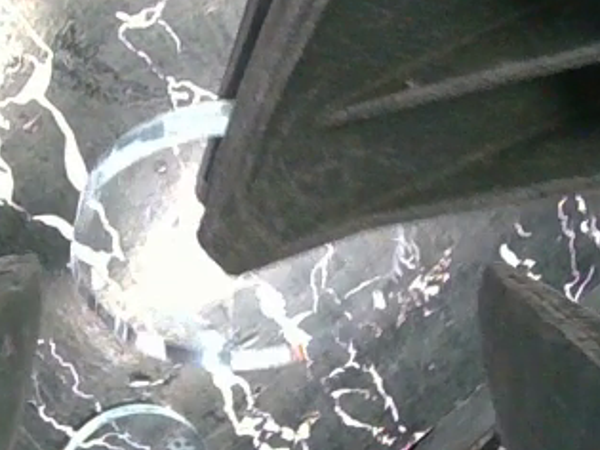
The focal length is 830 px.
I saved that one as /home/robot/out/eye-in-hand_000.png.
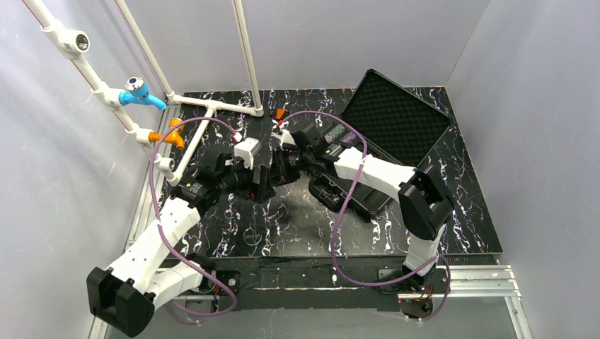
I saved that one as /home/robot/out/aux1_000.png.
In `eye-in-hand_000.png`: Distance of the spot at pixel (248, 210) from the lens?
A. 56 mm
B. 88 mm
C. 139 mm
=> C
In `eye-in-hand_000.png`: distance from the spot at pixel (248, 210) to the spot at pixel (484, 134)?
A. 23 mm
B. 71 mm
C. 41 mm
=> C
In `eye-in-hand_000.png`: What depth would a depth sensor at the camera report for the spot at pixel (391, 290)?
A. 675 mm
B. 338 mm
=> B
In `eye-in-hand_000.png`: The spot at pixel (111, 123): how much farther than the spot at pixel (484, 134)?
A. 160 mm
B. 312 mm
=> A
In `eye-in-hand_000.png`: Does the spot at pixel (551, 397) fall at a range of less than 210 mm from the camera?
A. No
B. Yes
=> B
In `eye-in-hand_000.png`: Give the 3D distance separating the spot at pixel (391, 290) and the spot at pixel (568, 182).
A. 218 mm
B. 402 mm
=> A
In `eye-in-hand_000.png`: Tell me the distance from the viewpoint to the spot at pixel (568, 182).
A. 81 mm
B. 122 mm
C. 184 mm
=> B
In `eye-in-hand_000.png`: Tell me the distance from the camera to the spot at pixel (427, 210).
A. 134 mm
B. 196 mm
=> A
